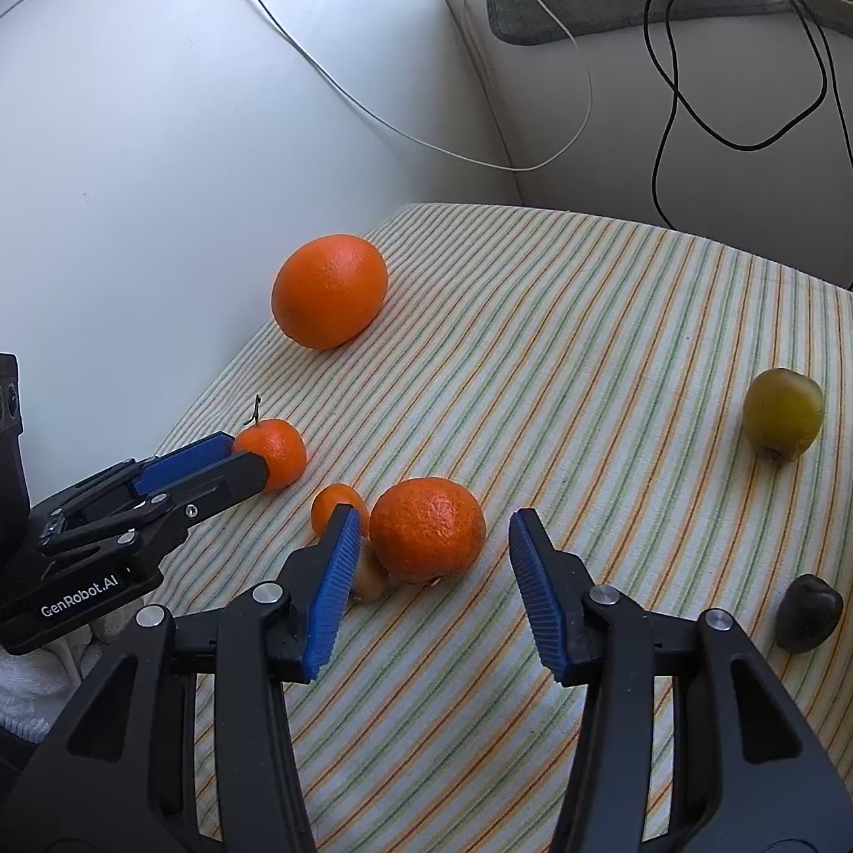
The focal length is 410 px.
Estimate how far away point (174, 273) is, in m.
0.23
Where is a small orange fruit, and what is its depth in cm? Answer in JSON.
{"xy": [425, 525], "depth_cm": 11.6}
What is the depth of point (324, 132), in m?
0.27
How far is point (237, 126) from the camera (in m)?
0.22
